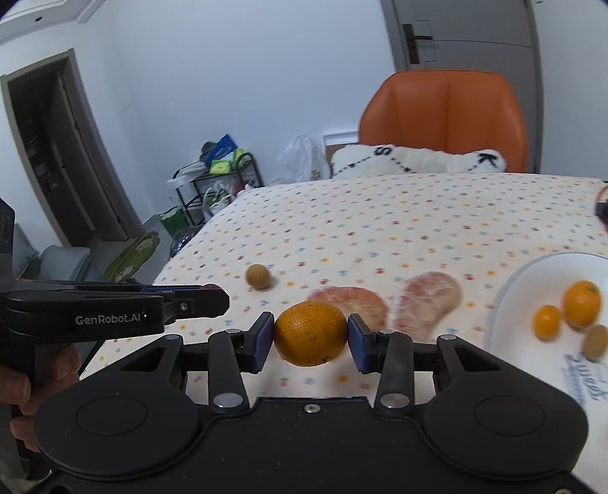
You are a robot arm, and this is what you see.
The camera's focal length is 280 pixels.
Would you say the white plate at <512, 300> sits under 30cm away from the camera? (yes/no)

yes

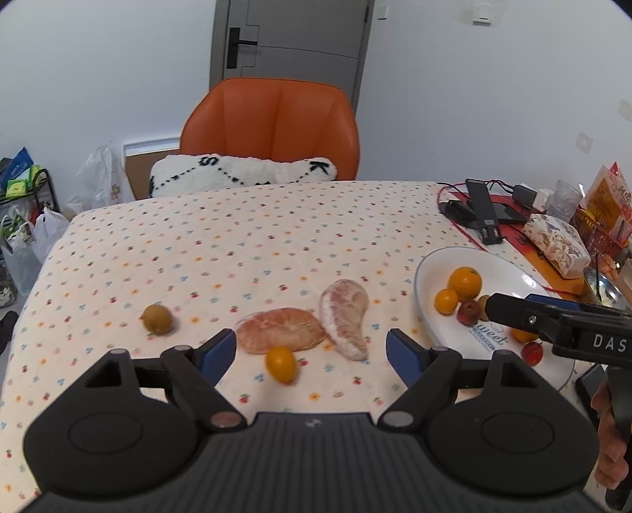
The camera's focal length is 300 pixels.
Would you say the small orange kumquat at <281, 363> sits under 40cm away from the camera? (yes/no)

yes

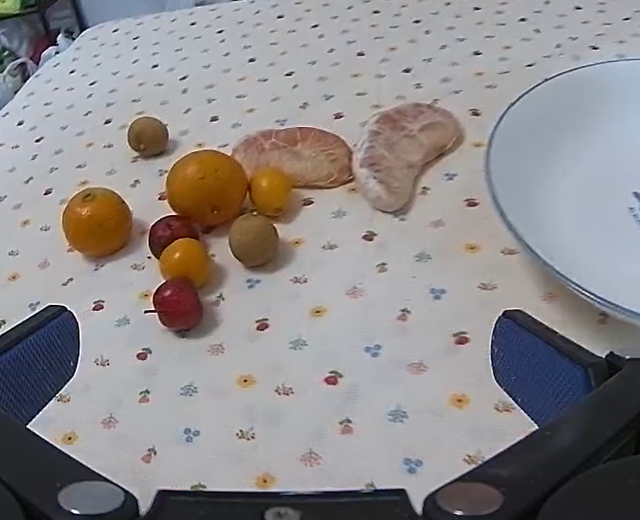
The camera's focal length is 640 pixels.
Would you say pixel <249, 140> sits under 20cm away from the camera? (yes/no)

no

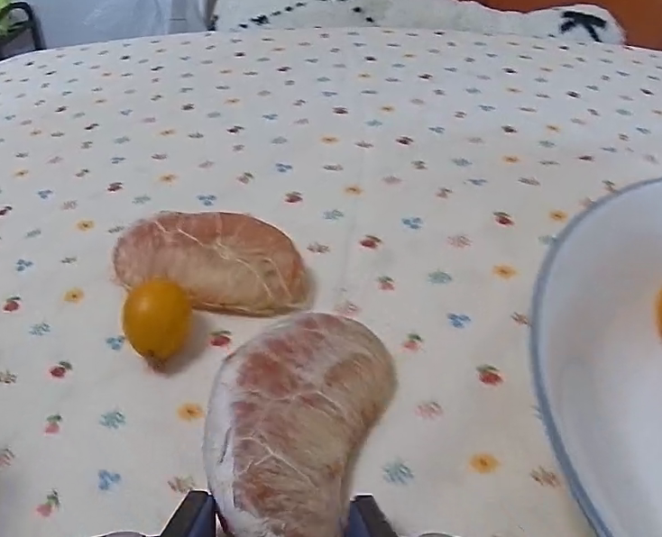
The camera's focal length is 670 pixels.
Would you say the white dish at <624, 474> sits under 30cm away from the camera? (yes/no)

yes

